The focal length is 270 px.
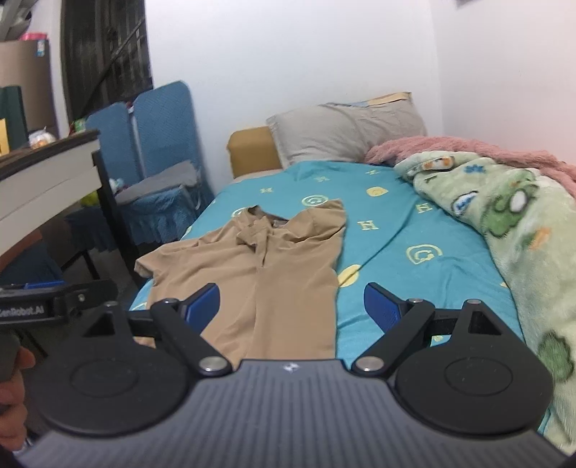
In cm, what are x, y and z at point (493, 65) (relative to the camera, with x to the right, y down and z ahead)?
(74.4, -58.4, 64.5)

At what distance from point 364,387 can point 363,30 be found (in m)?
1.423

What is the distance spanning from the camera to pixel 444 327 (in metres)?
0.081

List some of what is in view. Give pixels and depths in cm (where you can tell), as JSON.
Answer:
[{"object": "worktop", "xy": [47, 176]}, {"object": "blanket", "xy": [511, 223], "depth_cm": 37.9}, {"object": "shirt", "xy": [266, 274], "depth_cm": 44.8}, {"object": "bed sheet", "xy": [414, 252], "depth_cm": 50.3}, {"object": "pillow", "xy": [346, 130], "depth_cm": 104.5}]

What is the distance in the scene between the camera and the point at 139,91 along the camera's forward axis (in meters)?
1.271

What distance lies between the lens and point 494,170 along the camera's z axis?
0.537 meters

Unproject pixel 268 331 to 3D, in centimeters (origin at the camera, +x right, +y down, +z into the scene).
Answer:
(-3.2, 14.5, 33.6)

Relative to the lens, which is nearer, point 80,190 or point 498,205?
point 498,205

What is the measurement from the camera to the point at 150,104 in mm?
1192

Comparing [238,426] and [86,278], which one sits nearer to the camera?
[238,426]

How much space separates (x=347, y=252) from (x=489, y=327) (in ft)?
1.461

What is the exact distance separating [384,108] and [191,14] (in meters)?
1.113

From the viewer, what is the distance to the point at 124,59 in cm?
119.0

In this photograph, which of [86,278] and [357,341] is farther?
[86,278]

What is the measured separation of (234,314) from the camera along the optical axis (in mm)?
382

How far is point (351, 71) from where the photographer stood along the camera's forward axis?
3.695 ft

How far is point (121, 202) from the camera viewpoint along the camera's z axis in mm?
998

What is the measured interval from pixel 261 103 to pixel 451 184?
0.974 meters
